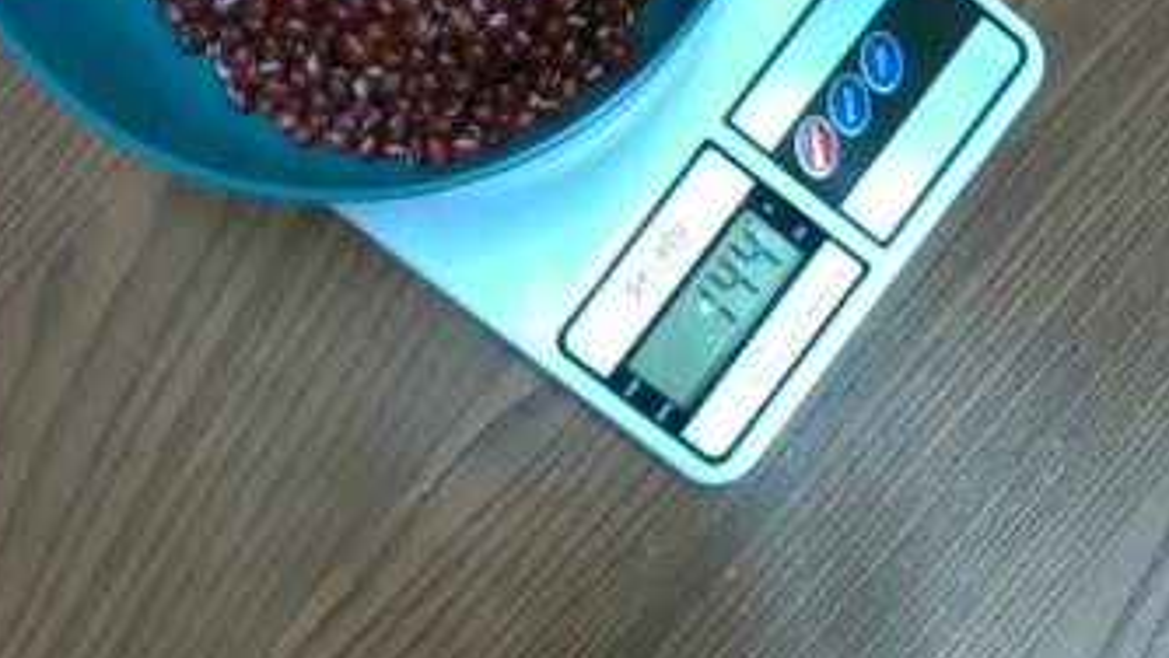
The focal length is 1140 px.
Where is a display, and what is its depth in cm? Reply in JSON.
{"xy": [733, 285], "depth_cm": 30.0}
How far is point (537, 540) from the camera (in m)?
0.314
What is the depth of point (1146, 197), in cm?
32.0
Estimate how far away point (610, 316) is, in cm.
29.7
